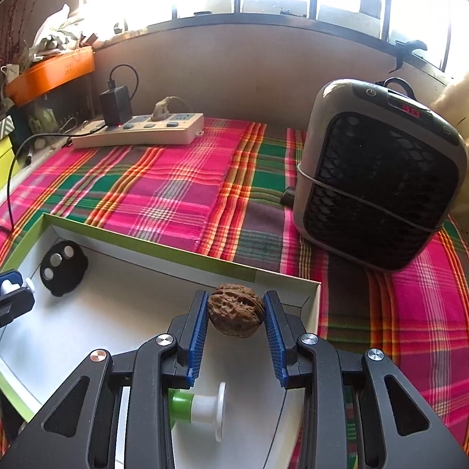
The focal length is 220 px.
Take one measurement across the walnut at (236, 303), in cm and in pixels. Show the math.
Real span ≈ 2.7 cm
Opposite edges: (230, 336), (241, 284)
Apparent span = sqrt((241 - 230)^2 + (336 - 284)^2) = 53 px
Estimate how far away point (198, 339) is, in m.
0.08
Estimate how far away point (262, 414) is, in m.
0.10
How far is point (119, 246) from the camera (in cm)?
14.5
